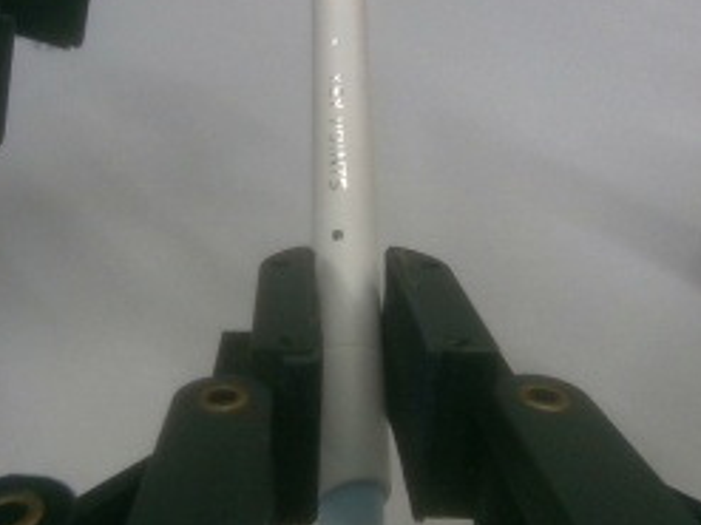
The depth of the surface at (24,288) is 19.5 centimetres.
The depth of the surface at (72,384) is 17.2 centimetres.
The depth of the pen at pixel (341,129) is 10.6 centimetres.
